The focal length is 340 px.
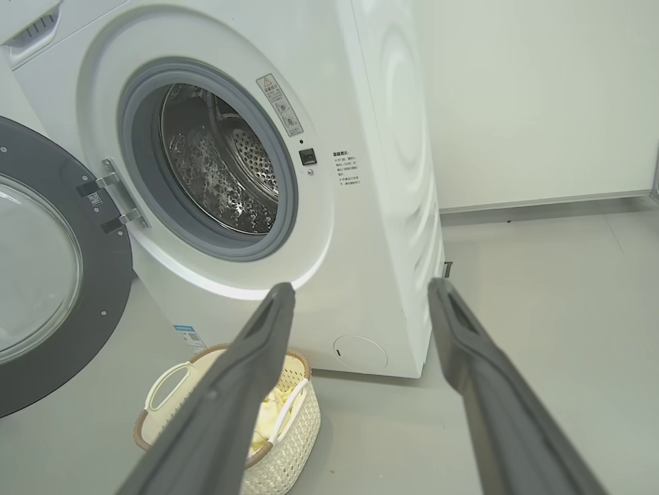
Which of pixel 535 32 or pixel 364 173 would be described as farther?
pixel 535 32

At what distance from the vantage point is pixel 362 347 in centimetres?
65.9

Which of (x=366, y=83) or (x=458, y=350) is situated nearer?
(x=458, y=350)

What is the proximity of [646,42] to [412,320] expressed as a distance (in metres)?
0.92

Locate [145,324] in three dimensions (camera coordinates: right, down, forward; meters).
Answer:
(-0.644, 0.271, 1.237)

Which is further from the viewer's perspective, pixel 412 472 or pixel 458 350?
pixel 412 472

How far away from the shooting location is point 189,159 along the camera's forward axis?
0.72 m

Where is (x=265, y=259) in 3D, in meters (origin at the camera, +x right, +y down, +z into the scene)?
(-0.121, 0.023, 0.659)

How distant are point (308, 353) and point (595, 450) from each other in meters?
0.55

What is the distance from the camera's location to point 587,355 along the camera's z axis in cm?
61.6

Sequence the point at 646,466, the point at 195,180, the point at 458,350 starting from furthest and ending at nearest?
the point at 195,180 → the point at 646,466 → the point at 458,350

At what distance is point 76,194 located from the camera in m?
0.63

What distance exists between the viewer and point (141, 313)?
52.25 inches

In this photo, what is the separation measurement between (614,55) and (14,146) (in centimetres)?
127.7

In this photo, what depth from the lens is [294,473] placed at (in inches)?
21.91

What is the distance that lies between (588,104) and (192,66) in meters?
0.98

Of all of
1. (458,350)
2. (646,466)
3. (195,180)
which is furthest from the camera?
(195,180)

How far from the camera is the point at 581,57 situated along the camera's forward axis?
0.84 m

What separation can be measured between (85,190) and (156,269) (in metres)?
0.20

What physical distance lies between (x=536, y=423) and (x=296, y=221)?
0.54 meters

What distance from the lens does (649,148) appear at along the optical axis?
88.0 centimetres

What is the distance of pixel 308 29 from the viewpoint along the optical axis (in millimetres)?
409

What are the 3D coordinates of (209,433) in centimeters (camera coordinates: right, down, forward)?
(-2.3, 3.5, 6.4)
